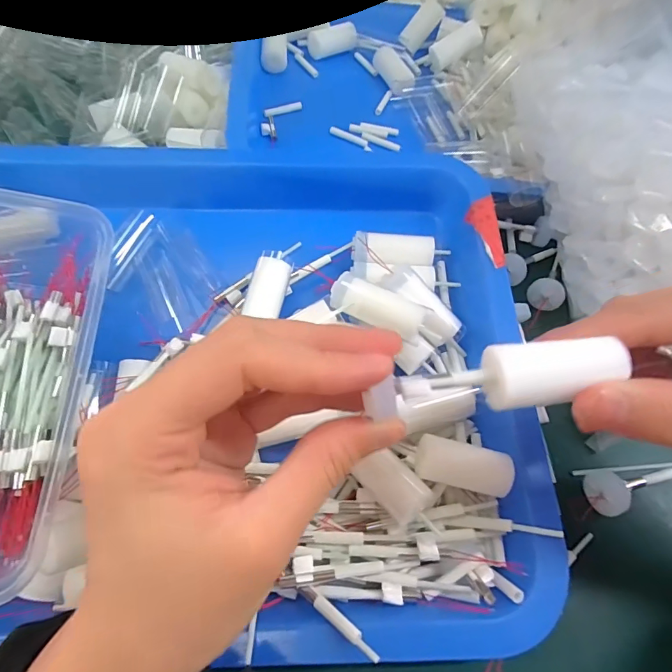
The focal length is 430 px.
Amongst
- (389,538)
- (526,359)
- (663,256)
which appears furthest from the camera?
(663,256)

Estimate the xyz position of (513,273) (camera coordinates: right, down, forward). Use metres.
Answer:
(0.116, -0.041, 0.283)

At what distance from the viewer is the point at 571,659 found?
0.20 metres

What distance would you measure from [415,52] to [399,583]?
41.5 centimetres

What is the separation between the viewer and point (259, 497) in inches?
4.72

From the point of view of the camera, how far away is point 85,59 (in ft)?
1.31

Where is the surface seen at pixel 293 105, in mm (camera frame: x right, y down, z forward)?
(-33, -180, 338)

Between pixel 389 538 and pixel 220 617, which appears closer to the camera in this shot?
pixel 220 617

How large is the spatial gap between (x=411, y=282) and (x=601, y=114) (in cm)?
15.3

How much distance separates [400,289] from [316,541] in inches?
5.06

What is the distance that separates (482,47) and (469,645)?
16.36 inches

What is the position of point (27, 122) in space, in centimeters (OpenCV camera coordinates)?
(-26.1, -18.0, 36.7)

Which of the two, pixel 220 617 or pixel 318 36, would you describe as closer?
pixel 220 617

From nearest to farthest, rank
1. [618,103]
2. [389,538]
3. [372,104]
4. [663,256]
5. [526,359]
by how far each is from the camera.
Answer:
1. [526,359]
2. [389,538]
3. [663,256]
4. [618,103]
5. [372,104]

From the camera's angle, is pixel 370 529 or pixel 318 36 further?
pixel 318 36

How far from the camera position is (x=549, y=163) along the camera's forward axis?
0.881 feet

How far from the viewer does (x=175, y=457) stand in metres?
0.11

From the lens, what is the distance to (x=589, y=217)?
0.25 m

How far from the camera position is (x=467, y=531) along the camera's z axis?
0.643 feet

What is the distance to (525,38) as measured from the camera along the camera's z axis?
0.35m

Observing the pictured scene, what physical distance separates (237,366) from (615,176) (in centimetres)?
23.9

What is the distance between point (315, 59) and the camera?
372mm
